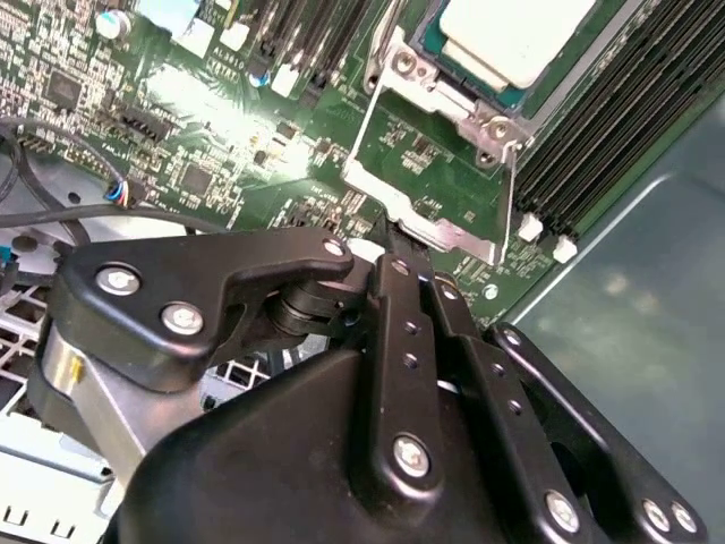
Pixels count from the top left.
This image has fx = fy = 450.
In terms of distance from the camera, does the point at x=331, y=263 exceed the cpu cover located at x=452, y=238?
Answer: No
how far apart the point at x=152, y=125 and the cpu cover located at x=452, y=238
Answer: 129mm
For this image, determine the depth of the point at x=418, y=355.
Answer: 87mm
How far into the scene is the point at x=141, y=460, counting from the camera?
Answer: 62mm
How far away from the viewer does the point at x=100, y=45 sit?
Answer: 166mm
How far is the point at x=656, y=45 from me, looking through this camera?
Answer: 165mm
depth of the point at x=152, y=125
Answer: 182mm
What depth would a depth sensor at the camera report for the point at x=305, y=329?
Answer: 112mm
